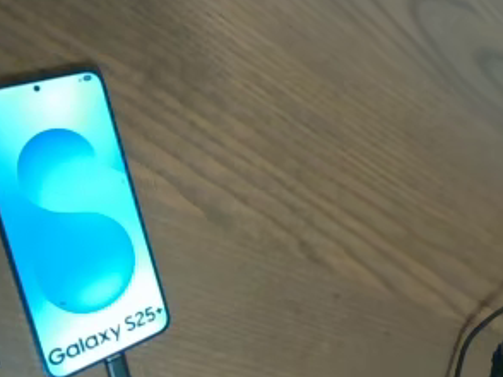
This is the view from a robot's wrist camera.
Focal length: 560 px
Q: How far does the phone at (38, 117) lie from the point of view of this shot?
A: Approx. 295 mm
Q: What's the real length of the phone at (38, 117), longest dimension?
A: Approx. 159 mm
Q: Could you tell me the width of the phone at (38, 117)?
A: Approx. 74 mm
